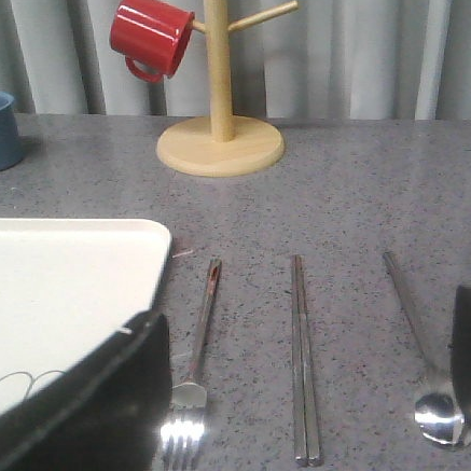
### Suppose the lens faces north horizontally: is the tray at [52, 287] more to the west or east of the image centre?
west

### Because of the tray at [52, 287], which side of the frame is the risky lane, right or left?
left

